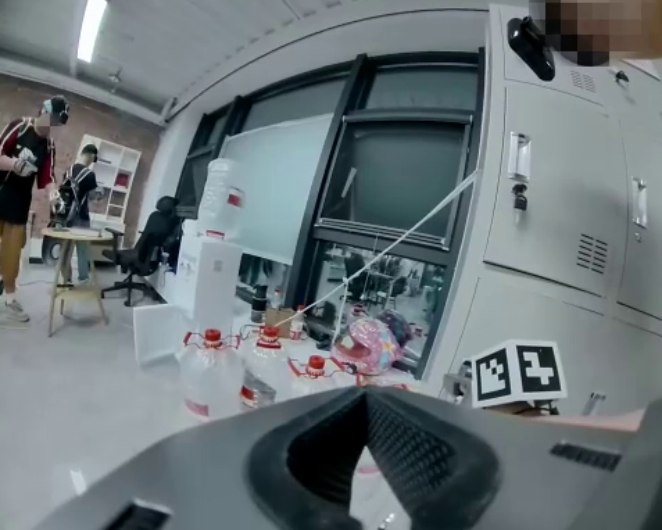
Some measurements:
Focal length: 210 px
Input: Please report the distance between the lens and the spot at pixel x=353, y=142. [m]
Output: 1.444
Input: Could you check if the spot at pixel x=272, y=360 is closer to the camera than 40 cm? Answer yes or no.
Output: no
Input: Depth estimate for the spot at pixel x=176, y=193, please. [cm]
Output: 288.5
